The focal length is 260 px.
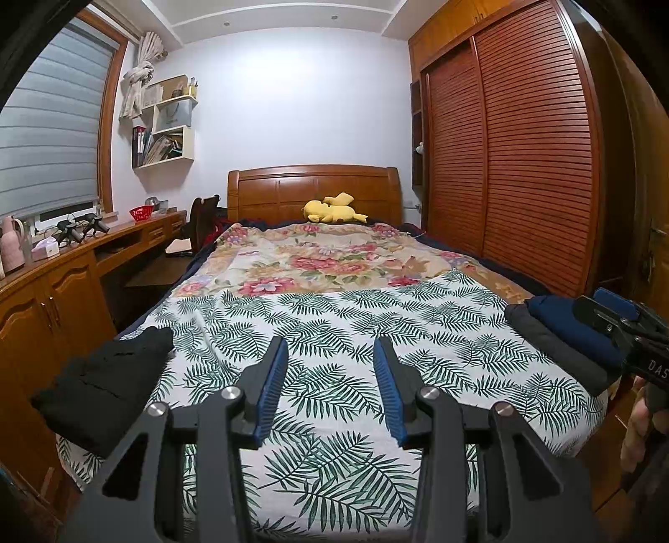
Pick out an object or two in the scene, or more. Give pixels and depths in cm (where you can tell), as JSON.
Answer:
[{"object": "yellow plush toy", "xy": [333, 209], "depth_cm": 193.7}, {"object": "black garment", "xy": [105, 376]}, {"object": "palm-leaf sheet", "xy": [335, 326], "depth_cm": 69.5}, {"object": "floral blanket", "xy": [326, 263], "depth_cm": 126.1}]

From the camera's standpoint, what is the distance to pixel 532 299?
522 millimetres

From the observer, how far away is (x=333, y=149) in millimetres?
2044

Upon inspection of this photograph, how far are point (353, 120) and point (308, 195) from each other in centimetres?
82.0

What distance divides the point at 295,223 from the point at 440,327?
4.742 feet

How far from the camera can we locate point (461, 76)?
1.085 m

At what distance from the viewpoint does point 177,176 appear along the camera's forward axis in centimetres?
189.2

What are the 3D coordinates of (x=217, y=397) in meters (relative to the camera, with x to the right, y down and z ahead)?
(-0.038, 0.040, 0.072)

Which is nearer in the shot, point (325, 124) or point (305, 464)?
point (305, 464)

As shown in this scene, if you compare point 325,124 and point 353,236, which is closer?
point 353,236

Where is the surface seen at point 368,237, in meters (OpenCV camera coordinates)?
(0.253, -0.283, 1.748)

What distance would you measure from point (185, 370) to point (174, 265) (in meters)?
1.215

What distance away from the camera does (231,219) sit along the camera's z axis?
77.49 inches

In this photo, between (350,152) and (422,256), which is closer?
(422,256)

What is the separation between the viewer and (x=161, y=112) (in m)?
1.484

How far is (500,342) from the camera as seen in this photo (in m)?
0.550

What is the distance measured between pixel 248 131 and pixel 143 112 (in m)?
1.061

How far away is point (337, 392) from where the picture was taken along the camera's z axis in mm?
449
